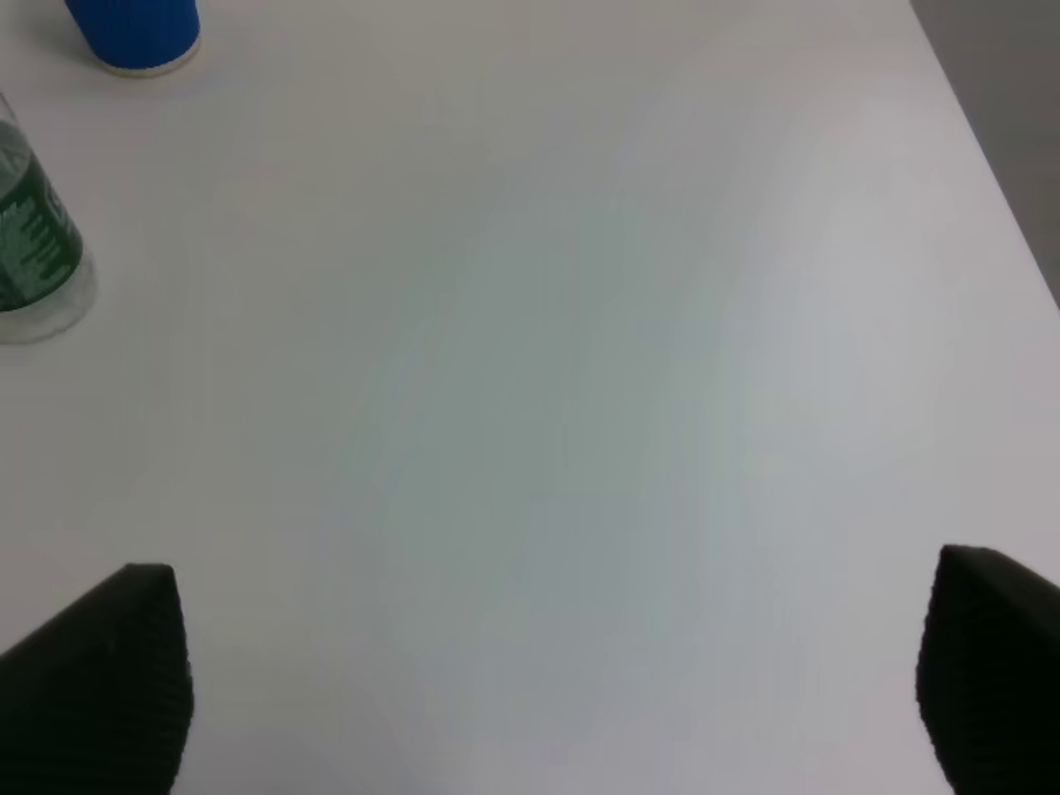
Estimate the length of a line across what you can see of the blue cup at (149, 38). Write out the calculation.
True size ≈ 5.4 cm
Edges: (85, 38), (199, 38)
Size in the image = 199 − 85 = 114 px
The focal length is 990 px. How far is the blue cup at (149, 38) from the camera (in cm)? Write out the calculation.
Distance = focal length × true size ÷ size in the image = 990 × 5.4 ÷ 114 = 46.9 cm
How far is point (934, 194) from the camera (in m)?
0.470
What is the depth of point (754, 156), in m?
0.485
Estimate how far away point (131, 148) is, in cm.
48.4
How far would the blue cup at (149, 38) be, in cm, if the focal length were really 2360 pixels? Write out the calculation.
Distance = focal length × true size ÷ size in the image = 2360 × 5.4 ÷ 114 = 111.8 cm
